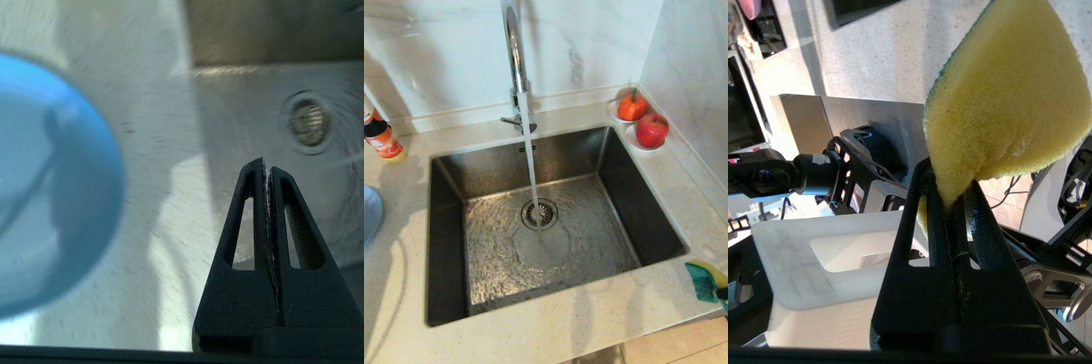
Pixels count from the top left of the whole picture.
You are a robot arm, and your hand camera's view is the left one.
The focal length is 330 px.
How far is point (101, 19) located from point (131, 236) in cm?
19.5

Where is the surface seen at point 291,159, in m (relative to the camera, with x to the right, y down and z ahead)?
(0.196, -0.040, 0.563)

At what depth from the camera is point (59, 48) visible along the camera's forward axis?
29.5 cm

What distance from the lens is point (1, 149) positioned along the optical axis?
0.901 ft

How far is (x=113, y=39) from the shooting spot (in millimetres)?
304

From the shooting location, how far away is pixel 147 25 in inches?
12.32

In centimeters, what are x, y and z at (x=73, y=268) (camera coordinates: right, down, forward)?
(-8.5, 6.9, 27.6)

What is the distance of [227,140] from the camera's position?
54.2 centimetres

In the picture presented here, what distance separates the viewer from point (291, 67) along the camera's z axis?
0.551 metres

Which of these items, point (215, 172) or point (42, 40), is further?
point (215, 172)

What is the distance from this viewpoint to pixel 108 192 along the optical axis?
28.0 centimetres

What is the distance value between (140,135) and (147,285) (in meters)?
0.131

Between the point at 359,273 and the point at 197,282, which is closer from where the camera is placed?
the point at 197,282

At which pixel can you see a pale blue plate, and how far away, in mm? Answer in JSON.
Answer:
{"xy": [3, 186], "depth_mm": 274}

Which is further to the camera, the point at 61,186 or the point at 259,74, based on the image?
the point at 259,74

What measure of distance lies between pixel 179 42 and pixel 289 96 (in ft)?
1.029

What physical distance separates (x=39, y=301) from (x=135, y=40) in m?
0.234

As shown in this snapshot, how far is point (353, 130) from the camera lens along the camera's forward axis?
58.8 cm
